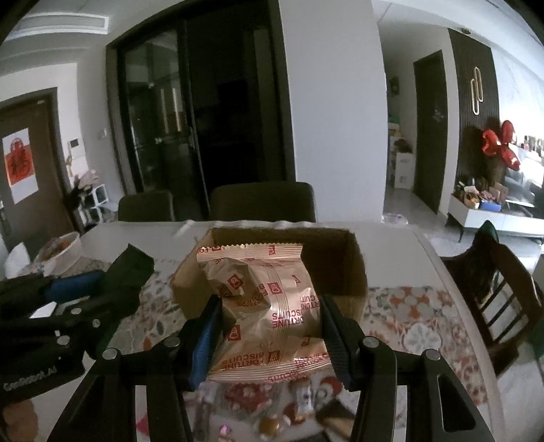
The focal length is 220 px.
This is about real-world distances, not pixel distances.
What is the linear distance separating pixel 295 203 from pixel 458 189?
6.933 feet

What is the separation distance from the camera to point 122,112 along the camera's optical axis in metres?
1.48

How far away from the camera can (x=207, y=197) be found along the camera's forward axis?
174.0cm

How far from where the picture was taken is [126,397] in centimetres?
4.3

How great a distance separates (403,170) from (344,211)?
2.26m

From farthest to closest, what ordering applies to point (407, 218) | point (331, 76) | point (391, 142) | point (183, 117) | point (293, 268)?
point (391, 142), point (407, 218), point (183, 117), point (331, 76), point (293, 268)

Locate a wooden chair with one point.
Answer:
(499,290)

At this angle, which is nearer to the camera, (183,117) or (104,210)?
(183,117)

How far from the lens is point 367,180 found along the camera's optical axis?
1.32 metres

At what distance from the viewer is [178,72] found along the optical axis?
1.30m

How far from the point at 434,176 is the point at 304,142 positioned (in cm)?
213.5

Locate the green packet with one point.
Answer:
(131, 268)

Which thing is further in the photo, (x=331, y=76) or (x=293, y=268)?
(x=331, y=76)

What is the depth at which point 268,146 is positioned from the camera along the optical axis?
59.77 inches

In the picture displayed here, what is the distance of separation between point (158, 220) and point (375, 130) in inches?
50.19

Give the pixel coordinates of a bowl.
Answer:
(62, 250)

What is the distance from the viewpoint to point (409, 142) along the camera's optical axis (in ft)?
9.61

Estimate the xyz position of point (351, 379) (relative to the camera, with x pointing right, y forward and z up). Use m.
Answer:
(0.027, 0.058, -0.053)

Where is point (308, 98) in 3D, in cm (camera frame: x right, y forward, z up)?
(21.7, 117.3, 73.2)

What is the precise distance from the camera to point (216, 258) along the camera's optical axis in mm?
117
